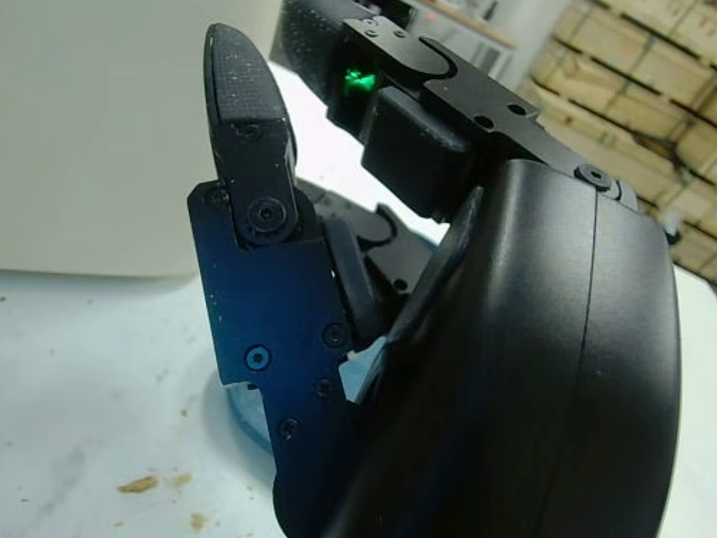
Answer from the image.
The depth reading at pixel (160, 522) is 6 inches.
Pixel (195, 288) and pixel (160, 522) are 5 inches apart.
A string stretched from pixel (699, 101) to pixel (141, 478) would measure 129 inches.
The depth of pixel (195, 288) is 10 inches.
